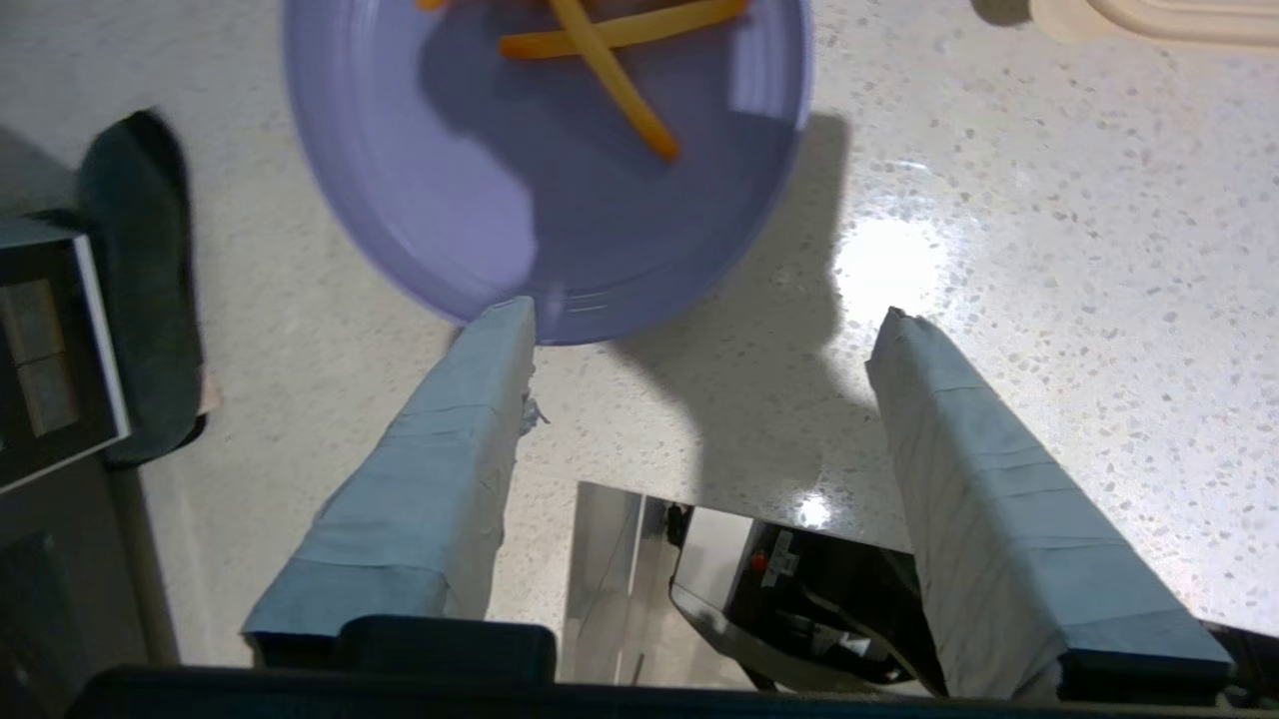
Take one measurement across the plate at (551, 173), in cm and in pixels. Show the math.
Real size: about 18.5 cm
Edges: (313, 173), (789, 173)
Apparent size = 789 - 313 = 476 px
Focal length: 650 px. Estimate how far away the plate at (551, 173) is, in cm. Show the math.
Distance from the camera = focal length * real size / apparent size = 650 * 18.5 / 476 = 25.3 cm
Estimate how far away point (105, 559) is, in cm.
34.4
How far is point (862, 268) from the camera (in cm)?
25.2
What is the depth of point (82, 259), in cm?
28.5
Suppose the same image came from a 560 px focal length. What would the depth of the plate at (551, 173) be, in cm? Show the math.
Distance from the camera = focal length * real size / apparent size = 560 * 18.5 / 476 = 21.8 cm
